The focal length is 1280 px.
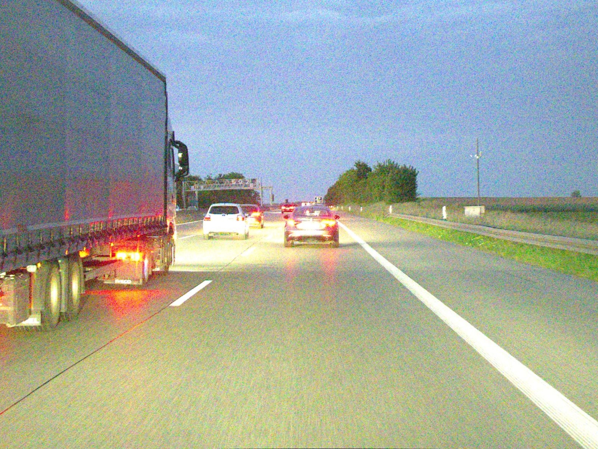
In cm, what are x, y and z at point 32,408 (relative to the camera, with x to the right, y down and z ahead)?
(-197, 135, 952)

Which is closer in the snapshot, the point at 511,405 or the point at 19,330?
the point at 511,405

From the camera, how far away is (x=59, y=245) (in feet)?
47.0

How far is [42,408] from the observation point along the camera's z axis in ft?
31.2

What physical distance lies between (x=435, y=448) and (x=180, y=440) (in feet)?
5.33

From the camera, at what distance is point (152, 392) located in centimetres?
1030

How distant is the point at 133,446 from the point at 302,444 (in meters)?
1.06

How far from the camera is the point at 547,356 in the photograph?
41.8 feet

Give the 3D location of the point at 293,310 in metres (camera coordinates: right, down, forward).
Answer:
(-0.08, 1.21, 18.24)

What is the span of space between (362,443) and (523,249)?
30.3m

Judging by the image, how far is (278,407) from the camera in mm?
9652

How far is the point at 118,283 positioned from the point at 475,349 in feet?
30.1

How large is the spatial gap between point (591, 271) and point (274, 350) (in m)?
15.2

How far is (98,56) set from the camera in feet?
55.5

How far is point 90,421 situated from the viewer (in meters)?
9.00

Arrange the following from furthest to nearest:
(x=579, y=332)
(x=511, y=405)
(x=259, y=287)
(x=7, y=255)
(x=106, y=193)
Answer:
(x=259, y=287)
(x=106, y=193)
(x=579, y=332)
(x=7, y=255)
(x=511, y=405)

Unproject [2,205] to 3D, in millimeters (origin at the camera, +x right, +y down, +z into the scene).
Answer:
(-2776, -171, 12031)

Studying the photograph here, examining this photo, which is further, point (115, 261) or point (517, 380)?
point (115, 261)

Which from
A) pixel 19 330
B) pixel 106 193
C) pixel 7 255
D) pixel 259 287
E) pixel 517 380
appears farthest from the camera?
pixel 259 287

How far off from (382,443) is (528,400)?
85.5 inches

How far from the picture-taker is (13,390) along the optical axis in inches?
405

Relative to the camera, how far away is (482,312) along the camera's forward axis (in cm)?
1792
